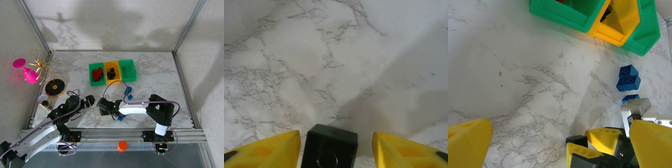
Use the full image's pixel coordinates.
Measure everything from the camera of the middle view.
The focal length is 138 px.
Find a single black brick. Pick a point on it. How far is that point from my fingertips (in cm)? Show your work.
Where the fingertips would meet: pixel (336, 138), depth ≈ 9.3 cm
Single black brick: pixel (329, 145), depth ≈ 8.2 cm
Forward = object depth - fingertip depth = 8.2 - 9.3 = -1.1 cm
Right of the fingertips ≈ -0.4 cm
Down from the fingertips ≈ 0.0 cm
Distance = √(forward² + right² + down²) = √((-1.1)² + (-0.4)² + 0.0²) = 1.2 cm
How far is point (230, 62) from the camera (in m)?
0.12
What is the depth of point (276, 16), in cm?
11.6
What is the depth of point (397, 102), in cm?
9.9
